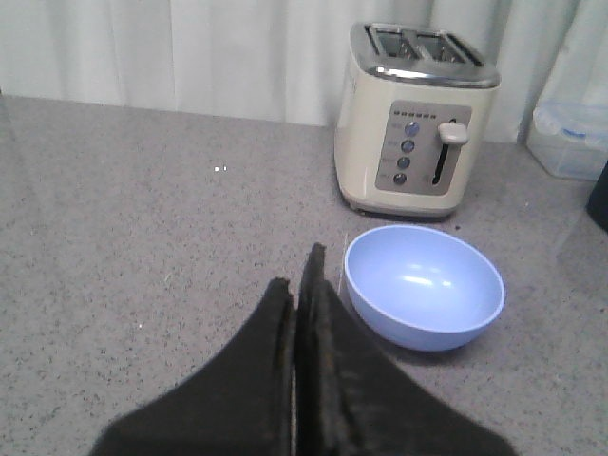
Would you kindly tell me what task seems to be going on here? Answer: The gripper may be approaching the bowl or the toaster, but it isn't clear from this photo exactly what the task is.
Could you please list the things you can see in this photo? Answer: I can see a cream toaster, a light blue bowl, a speckled grey surface, white curtain-like material behind it, part of a dark object at the right edge, and the dark gripper in front.
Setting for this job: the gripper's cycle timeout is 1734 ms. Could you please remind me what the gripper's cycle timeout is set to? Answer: 1734 ms
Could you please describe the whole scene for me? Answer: A cream toaster with a dark control panel stands towards the back of a speckled grey surface, with an empty light blue bowl in front of it. White, curtain-like material hangs behind them, and the left side of the surface is clear. The dark, blurry gripper reaches in from the bottom of the view.
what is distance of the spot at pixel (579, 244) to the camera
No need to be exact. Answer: ~55 centimeters
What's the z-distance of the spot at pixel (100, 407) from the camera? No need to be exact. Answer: ~33 centimeters
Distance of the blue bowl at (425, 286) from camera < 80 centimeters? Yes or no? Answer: Yes
